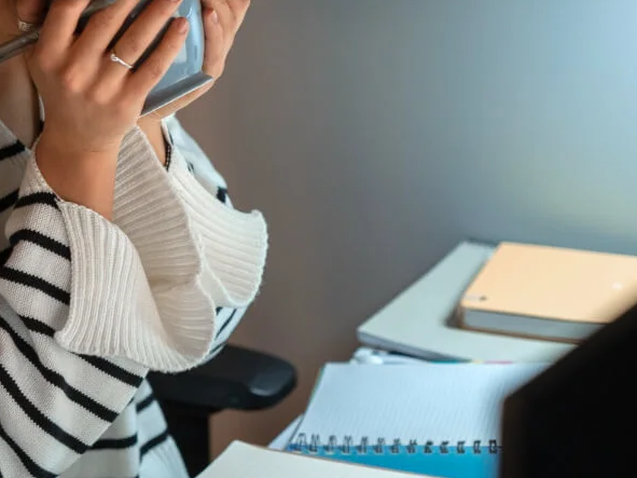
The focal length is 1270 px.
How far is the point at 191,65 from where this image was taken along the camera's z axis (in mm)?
996

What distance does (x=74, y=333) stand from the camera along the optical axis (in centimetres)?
91

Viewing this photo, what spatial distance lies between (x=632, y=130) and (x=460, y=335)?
328 millimetres

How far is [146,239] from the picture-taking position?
1.04 meters

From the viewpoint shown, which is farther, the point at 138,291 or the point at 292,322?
the point at 292,322

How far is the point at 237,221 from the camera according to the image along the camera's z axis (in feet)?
3.75

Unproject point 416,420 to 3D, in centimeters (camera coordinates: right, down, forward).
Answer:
(9, 16, 116)

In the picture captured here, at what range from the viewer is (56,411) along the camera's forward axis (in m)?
0.92

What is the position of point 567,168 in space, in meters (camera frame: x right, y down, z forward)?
(0.30, -0.08, 1.52)

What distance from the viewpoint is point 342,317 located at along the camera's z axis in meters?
1.76

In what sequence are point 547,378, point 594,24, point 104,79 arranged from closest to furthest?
point 547,378 < point 104,79 < point 594,24

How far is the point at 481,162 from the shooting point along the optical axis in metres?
1.57

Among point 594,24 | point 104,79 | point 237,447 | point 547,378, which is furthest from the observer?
point 594,24

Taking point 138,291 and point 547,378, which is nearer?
point 547,378

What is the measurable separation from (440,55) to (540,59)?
13 centimetres

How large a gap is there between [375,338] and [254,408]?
0.65ft

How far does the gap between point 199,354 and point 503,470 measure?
2.31 feet

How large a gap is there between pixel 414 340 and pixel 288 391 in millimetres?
172

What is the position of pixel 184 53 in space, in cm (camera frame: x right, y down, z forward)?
(-10, -14, 98)

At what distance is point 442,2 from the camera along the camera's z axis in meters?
1.53

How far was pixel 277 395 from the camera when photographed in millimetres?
1229

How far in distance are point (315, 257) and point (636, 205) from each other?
46cm

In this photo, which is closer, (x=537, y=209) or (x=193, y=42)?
(x=193, y=42)
